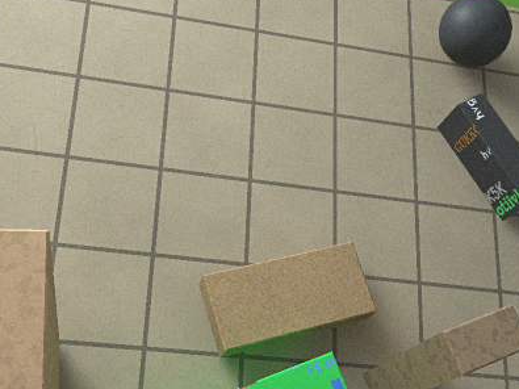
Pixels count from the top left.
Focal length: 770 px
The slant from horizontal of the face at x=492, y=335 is 0 degrees.
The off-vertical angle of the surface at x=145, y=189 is 90 degrees.
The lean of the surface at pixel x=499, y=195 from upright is 0 degrees.
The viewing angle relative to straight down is 27 degrees.
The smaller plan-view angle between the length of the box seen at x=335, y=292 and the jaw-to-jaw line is 17 degrees.
